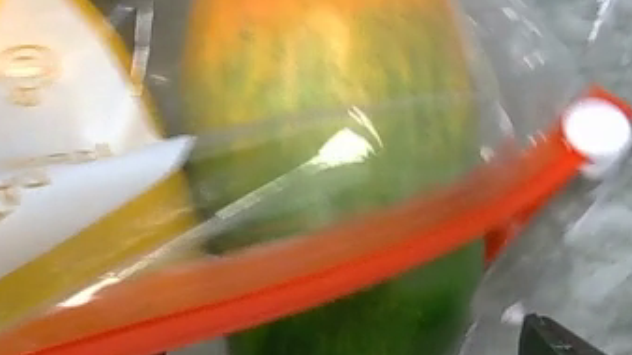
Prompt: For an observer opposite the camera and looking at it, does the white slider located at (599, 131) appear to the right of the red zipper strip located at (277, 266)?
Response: no

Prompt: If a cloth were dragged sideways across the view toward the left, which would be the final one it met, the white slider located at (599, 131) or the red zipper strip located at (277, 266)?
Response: the red zipper strip

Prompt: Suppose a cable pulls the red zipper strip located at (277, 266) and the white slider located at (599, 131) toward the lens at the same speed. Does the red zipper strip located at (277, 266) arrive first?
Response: yes

